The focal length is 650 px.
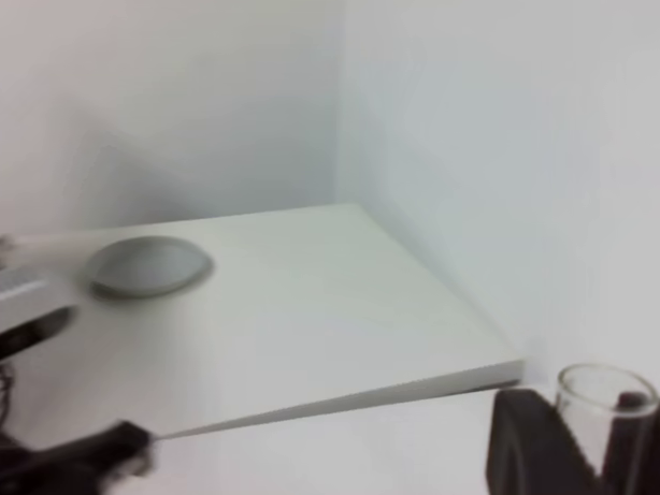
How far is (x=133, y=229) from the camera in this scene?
1.099 m

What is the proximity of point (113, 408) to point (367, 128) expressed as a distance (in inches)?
29.21

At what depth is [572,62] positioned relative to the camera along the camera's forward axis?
2.247ft

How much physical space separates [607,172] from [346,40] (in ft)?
2.473

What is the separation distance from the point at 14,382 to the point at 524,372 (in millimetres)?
610

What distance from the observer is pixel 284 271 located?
99.0cm

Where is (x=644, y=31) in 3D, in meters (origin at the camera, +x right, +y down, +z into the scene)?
(0.275, -0.189, 0.590)

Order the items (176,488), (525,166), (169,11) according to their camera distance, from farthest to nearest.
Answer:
(169,11) → (525,166) → (176,488)

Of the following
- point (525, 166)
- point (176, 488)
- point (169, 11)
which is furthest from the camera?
point (169, 11)

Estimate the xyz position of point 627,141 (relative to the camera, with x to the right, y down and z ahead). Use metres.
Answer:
(0.277, -0.099, 0.626)

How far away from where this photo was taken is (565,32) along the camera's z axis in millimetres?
688

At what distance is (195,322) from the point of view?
0.857 metres

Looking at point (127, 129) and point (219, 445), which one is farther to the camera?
point (127, 129)

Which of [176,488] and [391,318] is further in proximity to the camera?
[391,318]

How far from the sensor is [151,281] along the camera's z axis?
3.109 ft

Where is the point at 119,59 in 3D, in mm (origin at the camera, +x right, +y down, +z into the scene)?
(-386, -345, 1211)

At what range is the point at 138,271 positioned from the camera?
3.201ft

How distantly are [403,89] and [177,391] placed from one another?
0.615 metres

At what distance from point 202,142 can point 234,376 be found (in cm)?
68.9

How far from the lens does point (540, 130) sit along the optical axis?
0.750 metres

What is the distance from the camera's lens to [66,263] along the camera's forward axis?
98.9cm

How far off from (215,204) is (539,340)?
0.802m

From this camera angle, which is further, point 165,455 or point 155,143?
point 155,143
